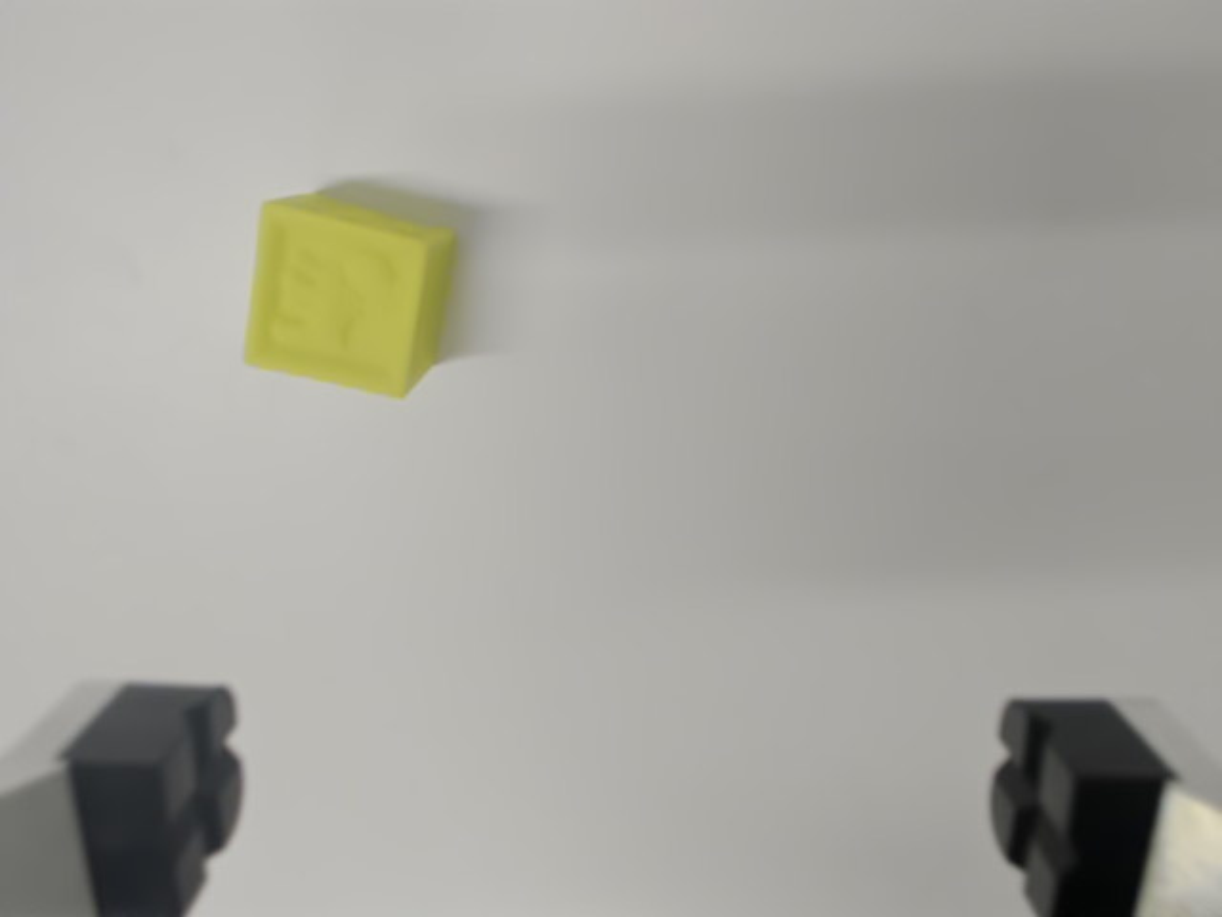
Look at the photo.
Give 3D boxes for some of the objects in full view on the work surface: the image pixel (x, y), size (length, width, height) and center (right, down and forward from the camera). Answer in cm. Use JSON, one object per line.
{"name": "yellow cube block", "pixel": [348, 295], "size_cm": [5.7, 5.6, 5.1], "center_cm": [-8.7, -5.9, 34.2]}

